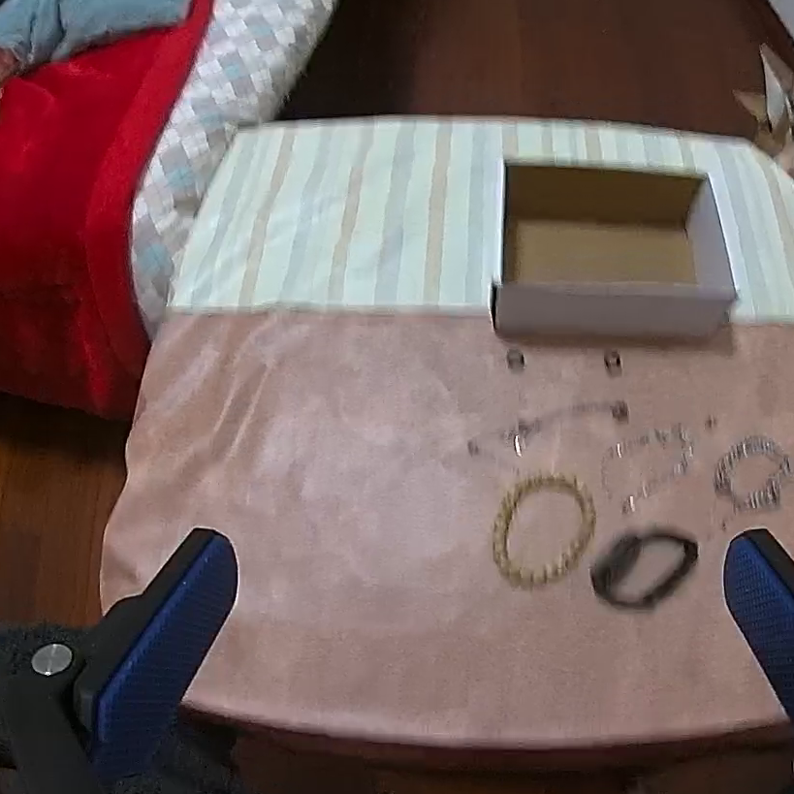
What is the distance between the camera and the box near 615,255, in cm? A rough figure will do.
49 cm.
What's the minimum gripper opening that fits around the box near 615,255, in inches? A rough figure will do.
About 8 in.
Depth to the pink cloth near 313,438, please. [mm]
It's 427 mm away.
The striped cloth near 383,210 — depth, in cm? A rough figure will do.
About 52 cm.
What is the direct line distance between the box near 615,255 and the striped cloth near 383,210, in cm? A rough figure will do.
Somewhere around 21 cm.
